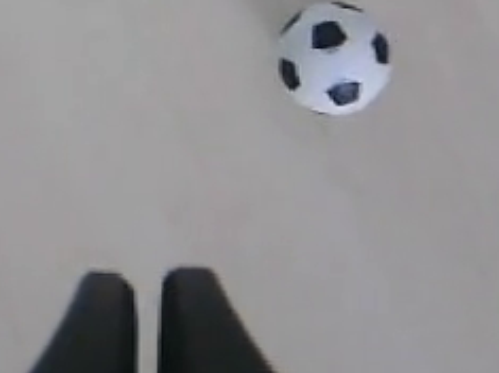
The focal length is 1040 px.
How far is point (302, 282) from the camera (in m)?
0.331
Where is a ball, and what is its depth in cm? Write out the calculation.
Pixel: (334, 47)
Opposite edges: (334, 3), (334, 115)
Span in pixels = 115 - 3 = 112 px
Physical span ≈ 3.4 cm
Depth = focal length × physical span / span in pixels = 1040 × 3.4 / 112 = 31.6 cm
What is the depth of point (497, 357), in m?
0.318
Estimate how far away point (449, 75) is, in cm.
34.0
